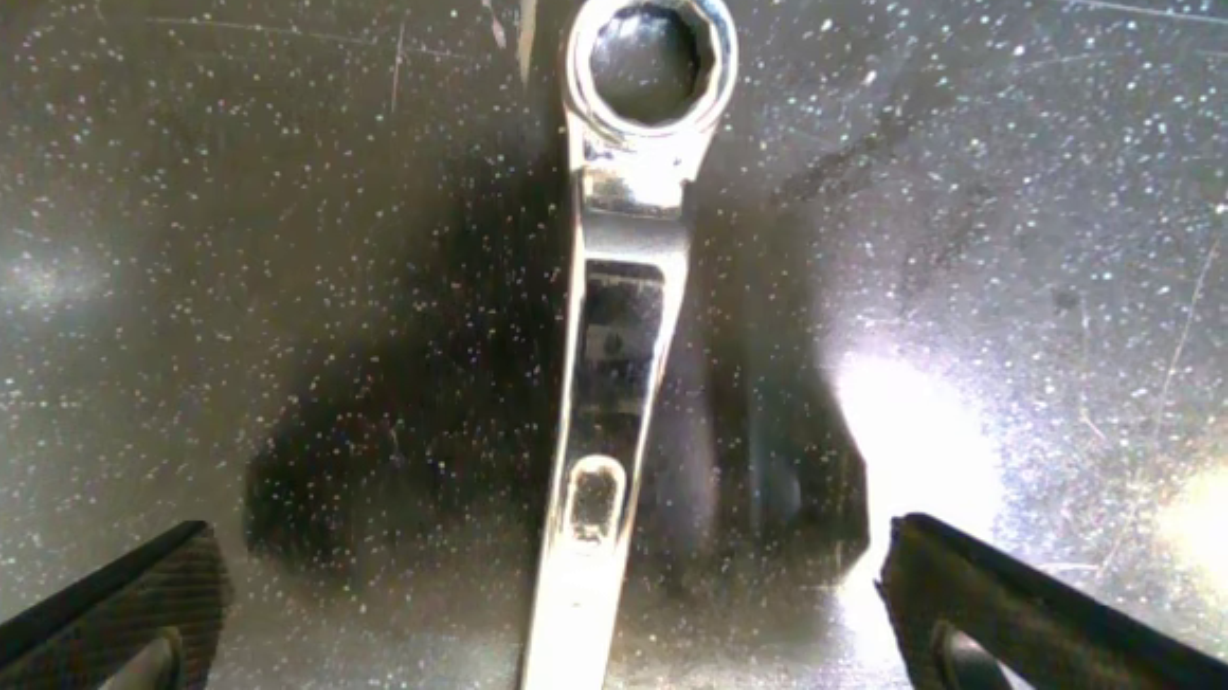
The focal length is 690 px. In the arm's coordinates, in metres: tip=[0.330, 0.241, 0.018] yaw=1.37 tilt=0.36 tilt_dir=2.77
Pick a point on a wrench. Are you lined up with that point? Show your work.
Wrench: at (615, 331)
Spot straight below the gripper: (539, 555)
Error right in the picture ≈ 0.010 m
Error up in the picture ≈ 0.034 m
Picture right, in the arm's axes = (cos(yaw), sin(yaw)) = (cos(1.37), sin(1.37)) = (0.199, 0.980)
Picture up, in the arm's axes = (-sin(yaw), cos(yaw)) = (-0.980, 0.199)
Move = error right × picture right + error up × picture up = 0.010 × (0.199, 0.980) + 0.034 × (-0.980, 0.199) = (-0.031, 0.017) m
Target = tip + move = (0.330, 0.241) + (-0.031, 0.017) = (0.299, 0.258) m
Distance to move = √((-0.031)² + 0.017²) = 0.035 m
Lined up (within 0.02 m)? 0.035 ≥ 0.02, so no
